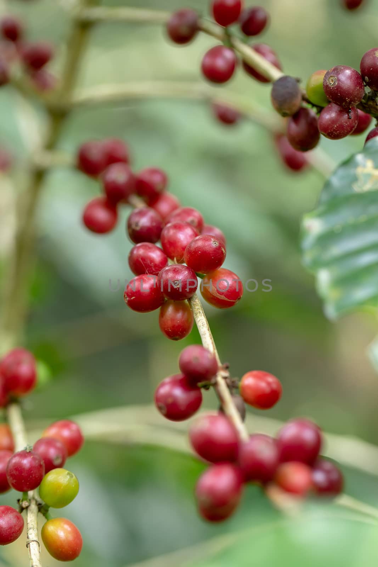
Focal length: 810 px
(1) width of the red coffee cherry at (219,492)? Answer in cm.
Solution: Around 1.2 centimeters across.
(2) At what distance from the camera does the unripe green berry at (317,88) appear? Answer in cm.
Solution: It's roughly 28.8 centimeters from the lens.
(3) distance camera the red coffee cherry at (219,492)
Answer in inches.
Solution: Close to 8.2 inches.
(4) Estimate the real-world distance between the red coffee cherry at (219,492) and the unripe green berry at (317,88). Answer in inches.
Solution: approx 5.9 inches
